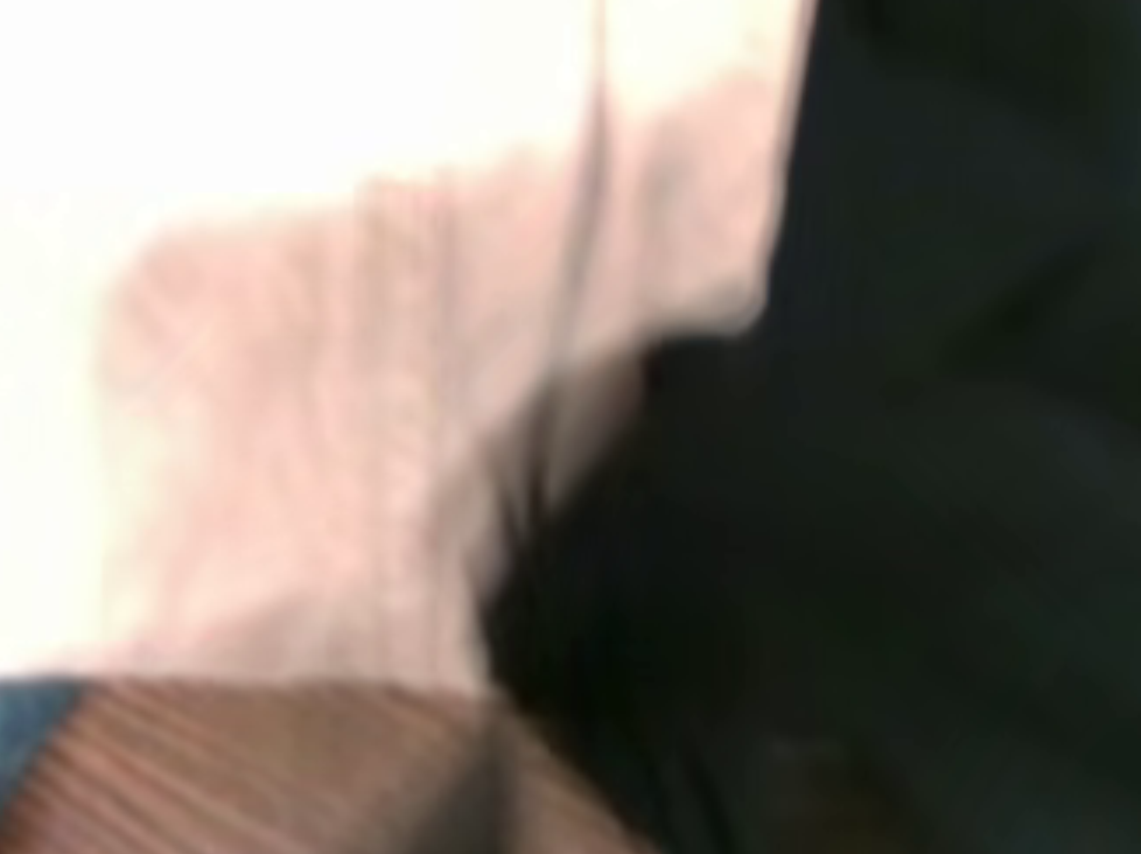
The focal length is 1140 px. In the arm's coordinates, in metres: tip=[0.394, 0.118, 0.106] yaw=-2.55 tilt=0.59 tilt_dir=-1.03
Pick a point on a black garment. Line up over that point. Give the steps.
Black garment: pixel (1132, 621)
Where the gripper would land: (637, 645)
Gap right in the picture: about 0.088 m
Gap up in the picture: about 0.004 m
Picture right, in the arm's axes = (cos(yaw), sin(yaw)) = (cos(-2.55), sin(-2.55)) = (-0.830, -0.558)
Picture up, in the arm's axes = (-sin(yaw), cos(yaw)) = (0.558, -0.830)
Move = gap right * picture right + gap up * picture up = 0.088 * (-0.830, -0.558) + 0.004 * (0.558, -0.830) = (-0.071, -0.052) m
New position = tip + move = (0.394, 0.118) + (-0.071, -0.052) = (0.323, 0.066) m
Distance to move = sqrt((-0.071)^2 + (-0.052)^2) = 0.088 m
Already lined up (within 0.02 m)? 0.088 >= 0.02, so no
